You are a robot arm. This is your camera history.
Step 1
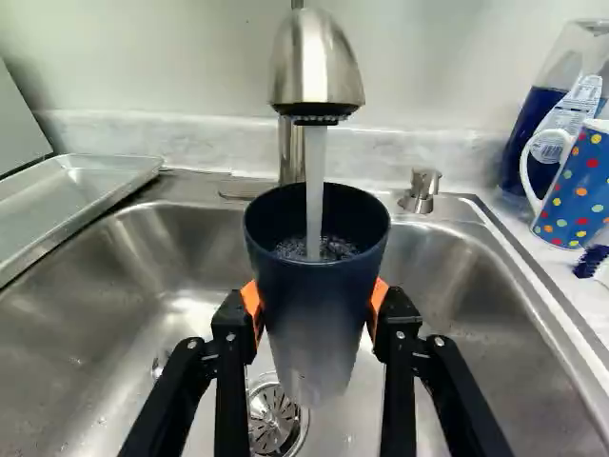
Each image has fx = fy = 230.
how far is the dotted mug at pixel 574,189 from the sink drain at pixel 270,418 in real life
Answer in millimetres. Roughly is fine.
489 millimetres
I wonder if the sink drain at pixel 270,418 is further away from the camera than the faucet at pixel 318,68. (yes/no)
yes
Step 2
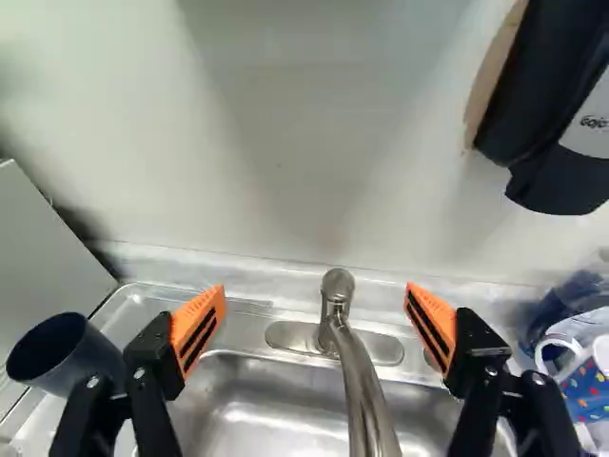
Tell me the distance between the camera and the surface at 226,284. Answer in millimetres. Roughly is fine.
495 millimetres
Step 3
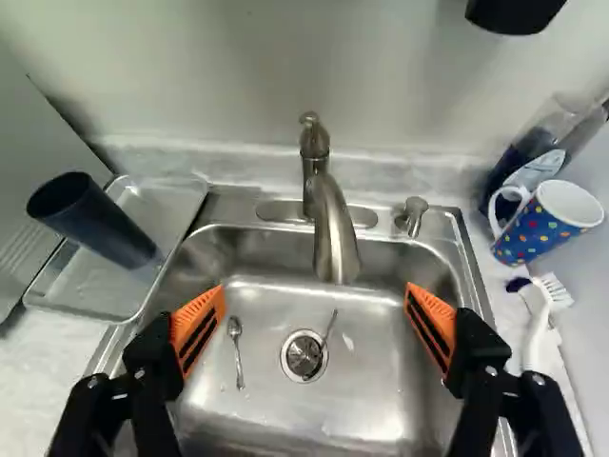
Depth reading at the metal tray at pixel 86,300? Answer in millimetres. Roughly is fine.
406 millimetres
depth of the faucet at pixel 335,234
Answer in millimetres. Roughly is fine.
226 millimetres
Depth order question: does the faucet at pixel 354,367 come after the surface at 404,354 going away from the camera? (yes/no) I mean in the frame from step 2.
no
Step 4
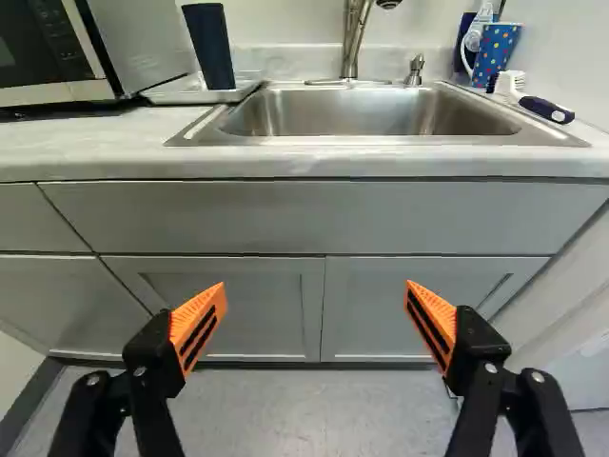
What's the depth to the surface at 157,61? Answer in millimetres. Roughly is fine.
532 millimetres
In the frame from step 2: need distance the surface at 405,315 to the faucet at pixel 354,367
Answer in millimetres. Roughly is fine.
288 millimetres
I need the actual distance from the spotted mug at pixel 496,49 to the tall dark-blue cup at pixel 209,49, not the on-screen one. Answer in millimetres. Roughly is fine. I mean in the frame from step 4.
672 millimetres
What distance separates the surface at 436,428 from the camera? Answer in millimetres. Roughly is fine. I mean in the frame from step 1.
292 millimetres
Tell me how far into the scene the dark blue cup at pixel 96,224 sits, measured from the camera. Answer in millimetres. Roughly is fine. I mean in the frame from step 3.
320 millimetres
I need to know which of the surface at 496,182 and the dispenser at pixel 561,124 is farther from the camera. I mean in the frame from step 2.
the surface at 496,182
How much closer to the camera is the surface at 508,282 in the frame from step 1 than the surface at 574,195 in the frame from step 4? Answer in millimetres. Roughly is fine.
89 millimetres
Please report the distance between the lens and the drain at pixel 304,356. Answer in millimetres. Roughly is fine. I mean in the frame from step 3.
525 millimetres
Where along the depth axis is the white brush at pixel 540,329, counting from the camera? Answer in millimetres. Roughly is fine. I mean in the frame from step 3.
336 millimetres
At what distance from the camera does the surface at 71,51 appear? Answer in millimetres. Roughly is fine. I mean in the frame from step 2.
268 millimetres
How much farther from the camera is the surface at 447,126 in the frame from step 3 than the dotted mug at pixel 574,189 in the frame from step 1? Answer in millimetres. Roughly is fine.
150 millimetres
